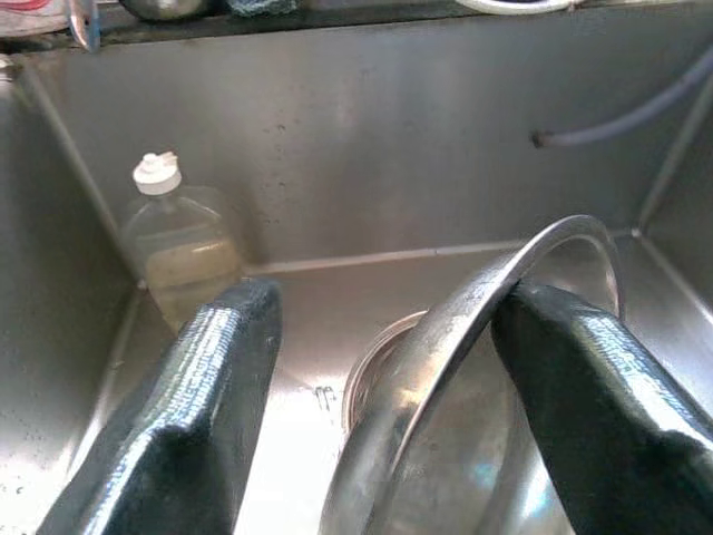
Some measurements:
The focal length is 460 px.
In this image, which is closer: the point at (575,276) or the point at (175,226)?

the point at (575,276)

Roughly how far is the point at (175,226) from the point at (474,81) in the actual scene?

238 millimetres

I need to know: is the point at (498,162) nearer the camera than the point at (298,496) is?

no

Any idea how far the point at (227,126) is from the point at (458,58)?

171 millimetres

